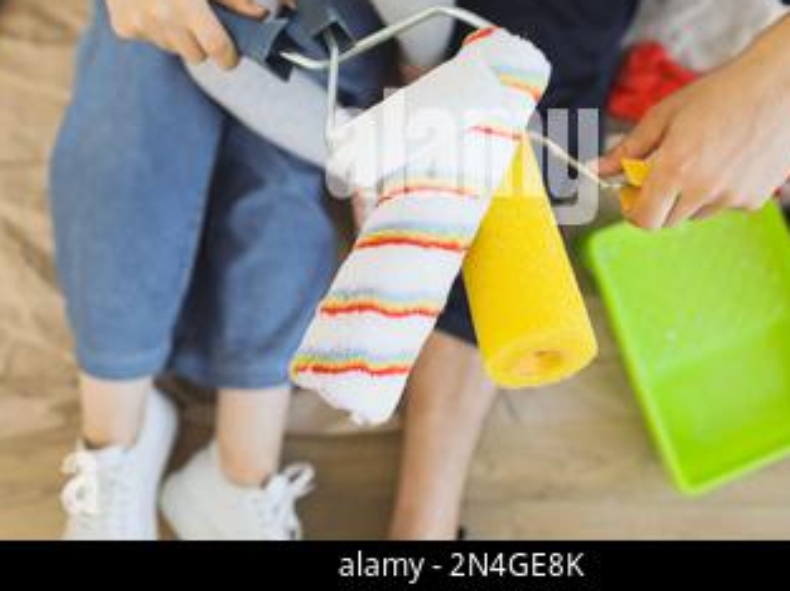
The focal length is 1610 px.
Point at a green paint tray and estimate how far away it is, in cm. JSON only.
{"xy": [725, 342], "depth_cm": 160.1}
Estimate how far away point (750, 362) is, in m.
1.61
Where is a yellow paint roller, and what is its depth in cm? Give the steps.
Pixel: (526, 286)
Endpoints: (521, 145), (538, 385)
Span in pixels = √((538 − 521)² + (385 − 145)²) = 241 px
True span ≈ 15.7 cm
Distance = focal length × true span / span in pixels = 1610 × 15.7 / 241 = 104.9 cm
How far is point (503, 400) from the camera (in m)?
1.62
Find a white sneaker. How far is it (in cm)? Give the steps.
Pixel: (233, 503)
Endpoints: (162, 501), (304, 496)
Span in pixels = √((304 − 162)² + (501 − 496)²) = 142 px
True span ≈ 13.6 cm
Distance = focal length × true span / span in pixels = 1610 × 13.6 / 142 = 154.2 cm
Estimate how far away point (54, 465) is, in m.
1.58
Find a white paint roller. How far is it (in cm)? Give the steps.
Pixel: (417, 122)
Endpoints: (329, 173), (495, 77)
Span in pixels = √((495 − 329)² + (173 − 77)²) = 192 px
True span ≈ 12.4 cm
Distance = focal length × true span / span in pixels = 1610 × 12.4 / 192 = 104.0 cm
